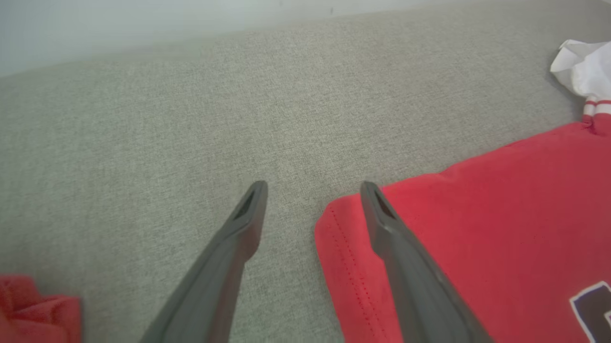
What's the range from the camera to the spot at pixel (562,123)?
20.6 cm
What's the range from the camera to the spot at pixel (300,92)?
18.5 cm
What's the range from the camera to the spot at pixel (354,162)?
16.0 cm
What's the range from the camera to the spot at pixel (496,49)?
25.0 cm
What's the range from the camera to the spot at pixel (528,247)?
13.9 cm
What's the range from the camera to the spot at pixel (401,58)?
22.0 cm
